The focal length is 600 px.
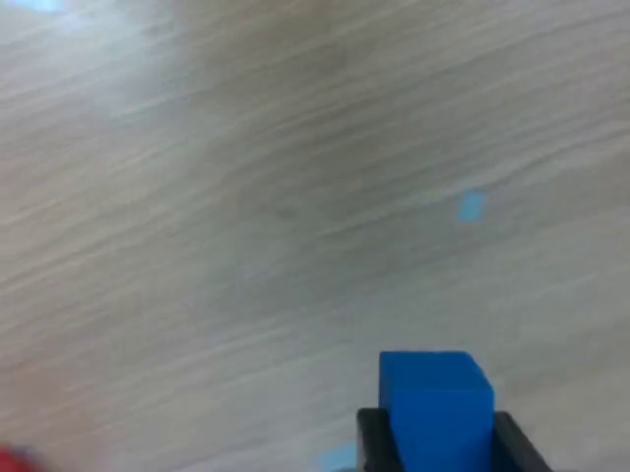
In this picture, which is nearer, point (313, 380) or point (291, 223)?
point (291, 223)

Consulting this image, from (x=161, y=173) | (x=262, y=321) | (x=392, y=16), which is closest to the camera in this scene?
(x=392, y=16)

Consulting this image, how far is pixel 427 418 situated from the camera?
14.2 cm

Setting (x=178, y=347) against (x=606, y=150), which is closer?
(x=606, y=150)

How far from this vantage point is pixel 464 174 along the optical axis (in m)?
0.28

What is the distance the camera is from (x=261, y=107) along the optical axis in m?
0.27

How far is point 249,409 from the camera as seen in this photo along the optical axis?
0.32 m

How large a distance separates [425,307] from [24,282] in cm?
19.6

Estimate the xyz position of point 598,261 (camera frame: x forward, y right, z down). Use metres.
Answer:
(0.291, 0.137, 0.011)

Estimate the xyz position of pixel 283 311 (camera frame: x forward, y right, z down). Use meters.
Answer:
(0.299, -0.015, 0.037)

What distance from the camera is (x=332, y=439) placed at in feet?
1.05

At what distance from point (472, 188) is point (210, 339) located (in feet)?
0.49

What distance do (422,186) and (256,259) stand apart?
8.6 cm

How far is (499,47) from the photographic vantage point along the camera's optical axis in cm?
26.2

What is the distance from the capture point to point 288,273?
29.3 centimetres

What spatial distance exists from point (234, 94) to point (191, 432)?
177 millimetres

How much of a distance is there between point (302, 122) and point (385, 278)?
86mm

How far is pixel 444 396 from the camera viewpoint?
0.14m

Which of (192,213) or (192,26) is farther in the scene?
(192,213)

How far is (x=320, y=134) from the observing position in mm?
273

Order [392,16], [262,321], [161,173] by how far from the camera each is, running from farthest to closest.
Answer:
[262,321]
[161,173]
[392,16]

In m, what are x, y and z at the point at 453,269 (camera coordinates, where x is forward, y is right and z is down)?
(0.293, 0.068, 0.016)

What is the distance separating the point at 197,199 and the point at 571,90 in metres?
0.17
